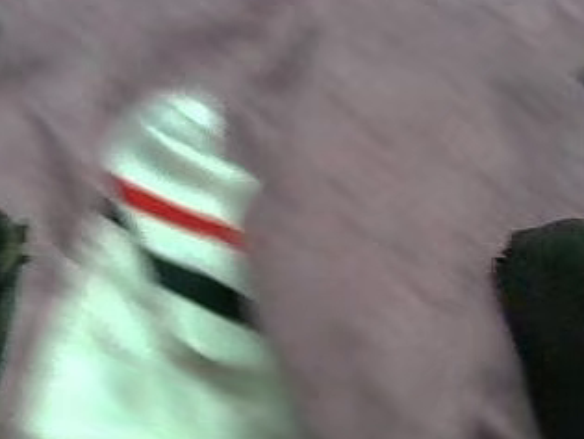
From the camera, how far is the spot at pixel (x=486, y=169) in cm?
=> about 13.4 cm
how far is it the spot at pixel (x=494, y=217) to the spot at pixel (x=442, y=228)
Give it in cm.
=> about 1.4 cm
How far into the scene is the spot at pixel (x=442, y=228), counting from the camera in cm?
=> about 11.4 cm
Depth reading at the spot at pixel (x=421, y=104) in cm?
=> about 13.9 cm
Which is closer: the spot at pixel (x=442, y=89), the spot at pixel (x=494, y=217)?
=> the spot at pixel (x=494, y=217)
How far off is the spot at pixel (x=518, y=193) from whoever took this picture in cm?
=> about 13.4 cm
